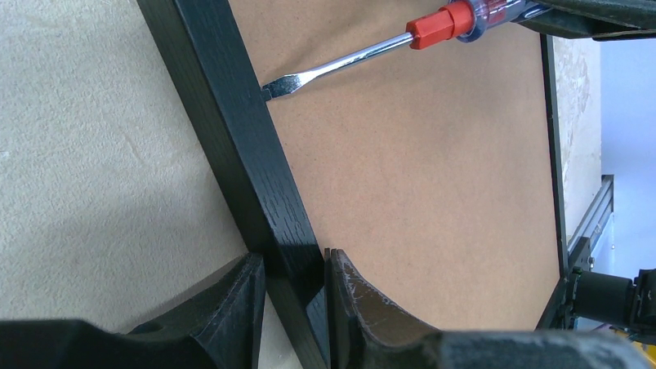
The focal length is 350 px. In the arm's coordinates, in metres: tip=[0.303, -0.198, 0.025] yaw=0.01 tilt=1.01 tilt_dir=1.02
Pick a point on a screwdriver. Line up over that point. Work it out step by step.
Screwdriver: pixel (466, 16)
Spot straight below the gripper: (296, 258)
Offset right in the picture ~ 0.045 m
Offset up in the picture ~ 0.097 m
Picture right, in the arm's axes = (cos(yaw), sin(yaw)) = (cos(0.01), sin(0.01)) = (1.000, 0.010)
Picture up, in the arm's axes = (-sin(yaw), cos(yaw)) = (-0.010, 1.000)
Move = offset right * picture right + offset up * picture up = 0.045 * (1.000, 0.010) + 0.097 * (-0.010, 1.000) = (0.044, 0.097) m
Goal = tip + move = (0.303, -0.198) + (0.044, 0.097) = (0.347, -0.101) m
Distance to move = sqrt(0.044**2 + 0.097**2) = 0.107 m
Lined up already (within 0.02 m)? 0.107 >= 0.02, so no
